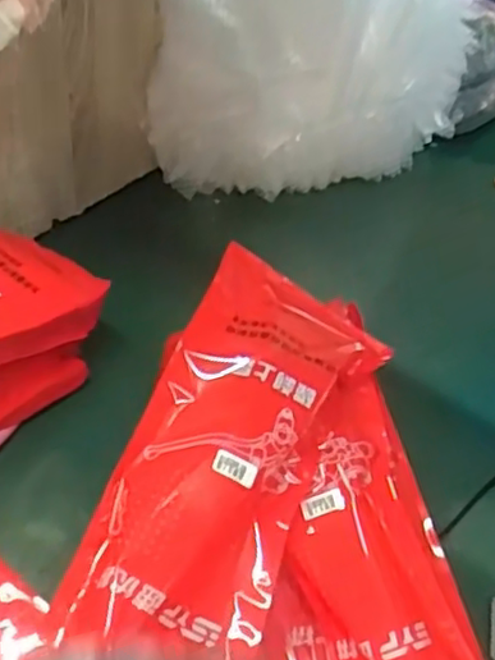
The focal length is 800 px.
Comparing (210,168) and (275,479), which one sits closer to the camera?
(275,479)

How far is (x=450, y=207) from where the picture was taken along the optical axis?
994mm

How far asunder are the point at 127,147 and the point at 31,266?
348 mm

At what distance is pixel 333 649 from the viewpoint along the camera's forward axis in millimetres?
556

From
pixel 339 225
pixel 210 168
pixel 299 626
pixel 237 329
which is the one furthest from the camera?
pixel 339 225

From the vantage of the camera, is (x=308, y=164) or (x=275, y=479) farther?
(x=308, y=164)

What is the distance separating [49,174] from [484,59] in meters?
0.583

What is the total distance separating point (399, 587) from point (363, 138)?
50.8 cm

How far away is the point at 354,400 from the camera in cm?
62.9

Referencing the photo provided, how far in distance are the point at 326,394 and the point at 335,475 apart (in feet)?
0.197

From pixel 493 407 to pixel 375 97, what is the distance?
338mm

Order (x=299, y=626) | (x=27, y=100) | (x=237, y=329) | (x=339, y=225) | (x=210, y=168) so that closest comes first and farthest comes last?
(x=299, y=626) < (x=237, y=329) < (x=27, y=100) < (x=210, y=168) < (x=339, y=225)

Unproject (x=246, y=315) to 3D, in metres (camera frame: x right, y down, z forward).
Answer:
(-0.001, -0.012, 0.624)

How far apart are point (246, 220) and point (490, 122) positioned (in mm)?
383

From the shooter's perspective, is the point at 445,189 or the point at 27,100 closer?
the point at 27,100

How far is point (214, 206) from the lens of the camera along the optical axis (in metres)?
0.900

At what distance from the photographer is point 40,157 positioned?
764mm

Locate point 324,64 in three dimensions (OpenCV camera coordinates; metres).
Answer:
(0.074, -0.258, 0.780)

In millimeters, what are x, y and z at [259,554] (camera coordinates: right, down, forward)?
(8, 157, 560)

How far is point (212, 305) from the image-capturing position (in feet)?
2.025

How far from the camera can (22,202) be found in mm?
812

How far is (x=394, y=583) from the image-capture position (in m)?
0.577

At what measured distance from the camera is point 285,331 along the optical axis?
618 millimetres
